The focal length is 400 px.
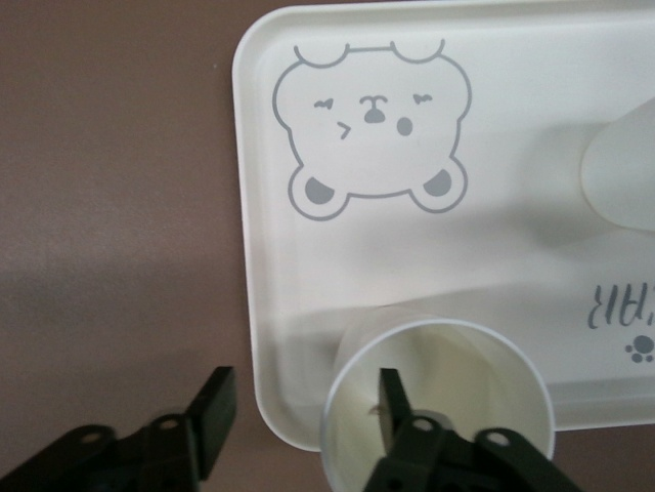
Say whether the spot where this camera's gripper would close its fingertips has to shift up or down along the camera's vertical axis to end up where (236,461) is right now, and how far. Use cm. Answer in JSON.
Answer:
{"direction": "down", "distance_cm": 5.1}

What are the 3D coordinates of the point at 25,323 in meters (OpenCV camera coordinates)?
(-0.161, 0.038, 0.207)

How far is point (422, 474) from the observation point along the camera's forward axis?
0.282 ft

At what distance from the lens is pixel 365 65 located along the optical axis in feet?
0.672

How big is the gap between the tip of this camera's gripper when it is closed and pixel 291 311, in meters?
0.054

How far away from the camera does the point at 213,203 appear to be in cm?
20.8

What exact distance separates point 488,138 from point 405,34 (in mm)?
70

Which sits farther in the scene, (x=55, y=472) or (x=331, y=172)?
(x=331, y=172)

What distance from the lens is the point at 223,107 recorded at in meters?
0.206

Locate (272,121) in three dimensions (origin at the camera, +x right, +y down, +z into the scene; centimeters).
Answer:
(-3.0, -6.6, 20.4)

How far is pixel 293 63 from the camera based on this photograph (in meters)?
0.203

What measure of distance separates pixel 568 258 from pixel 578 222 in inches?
0.79

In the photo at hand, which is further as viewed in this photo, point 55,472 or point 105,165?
point 105,165

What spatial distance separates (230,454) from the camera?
211 mm

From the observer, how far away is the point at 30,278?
0.676 feet

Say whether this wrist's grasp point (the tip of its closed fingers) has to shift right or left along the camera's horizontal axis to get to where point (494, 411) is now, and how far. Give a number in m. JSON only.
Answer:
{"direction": "right", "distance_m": 0.076}

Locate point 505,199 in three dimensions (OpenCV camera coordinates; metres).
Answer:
(0.093, -0.027, 0.210)

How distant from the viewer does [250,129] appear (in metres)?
0.203

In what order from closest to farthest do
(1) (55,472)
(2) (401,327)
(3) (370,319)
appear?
(1) (55,472)
(2) (401,327)
(3) (370,319)

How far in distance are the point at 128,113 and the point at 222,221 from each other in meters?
0.074

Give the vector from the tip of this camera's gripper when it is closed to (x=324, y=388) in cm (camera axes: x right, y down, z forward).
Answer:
(0.7, 1.1, 4.5)

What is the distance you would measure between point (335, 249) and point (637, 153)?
14.0 centimetres

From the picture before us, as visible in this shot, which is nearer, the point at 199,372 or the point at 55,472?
the point at 55,472

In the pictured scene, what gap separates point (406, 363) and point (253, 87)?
0.163 m

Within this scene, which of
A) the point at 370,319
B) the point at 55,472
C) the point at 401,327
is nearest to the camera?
the point at 55,472

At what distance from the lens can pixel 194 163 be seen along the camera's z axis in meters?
0.207

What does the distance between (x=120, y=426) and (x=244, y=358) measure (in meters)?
0.076
